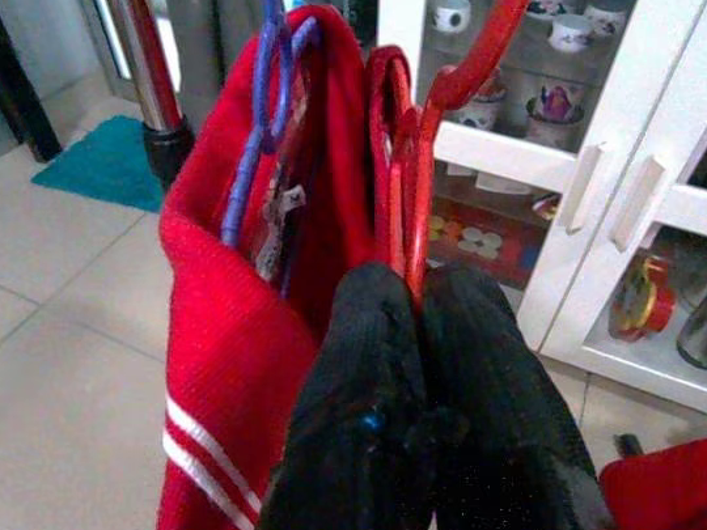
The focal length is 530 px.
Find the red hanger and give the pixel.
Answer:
(461, 81)

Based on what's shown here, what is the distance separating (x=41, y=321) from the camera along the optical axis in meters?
1.110

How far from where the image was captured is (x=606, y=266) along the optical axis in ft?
2.594

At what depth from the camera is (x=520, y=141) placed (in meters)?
0.743

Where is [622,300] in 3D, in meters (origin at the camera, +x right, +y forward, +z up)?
(0.471, 0.894, -0.062)

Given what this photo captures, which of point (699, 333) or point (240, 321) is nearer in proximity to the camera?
point (240, 321)

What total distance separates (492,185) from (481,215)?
0.081 metres

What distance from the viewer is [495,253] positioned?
94.4 centimetres

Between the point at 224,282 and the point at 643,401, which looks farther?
the point at 643,401

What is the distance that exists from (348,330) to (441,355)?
1.3cm

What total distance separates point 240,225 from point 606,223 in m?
0.725

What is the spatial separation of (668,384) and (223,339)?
3.382ft

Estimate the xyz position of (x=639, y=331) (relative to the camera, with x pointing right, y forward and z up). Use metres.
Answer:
(0.507, 0.905, -0.118)

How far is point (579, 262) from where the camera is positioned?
0.807 metres

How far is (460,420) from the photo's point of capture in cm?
6.2

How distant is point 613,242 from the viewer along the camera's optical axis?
2.475ft

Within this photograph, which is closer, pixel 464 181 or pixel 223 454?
pixel 223 454

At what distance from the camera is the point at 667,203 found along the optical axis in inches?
26.88
